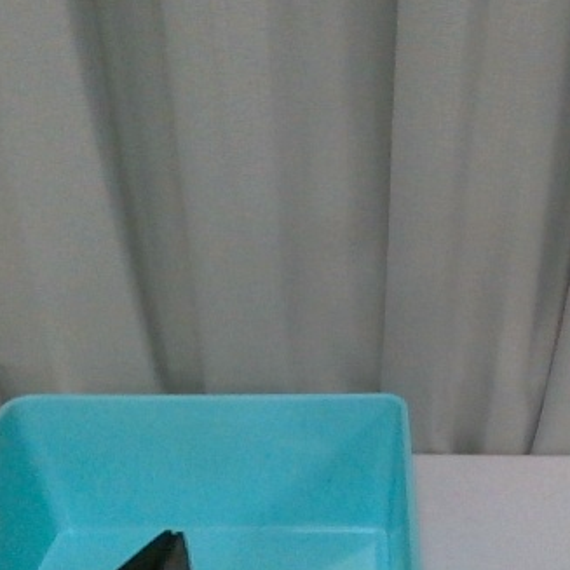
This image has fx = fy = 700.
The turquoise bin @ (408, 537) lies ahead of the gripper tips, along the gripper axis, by 7 in.
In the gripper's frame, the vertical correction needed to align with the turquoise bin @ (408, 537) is 6 in down.
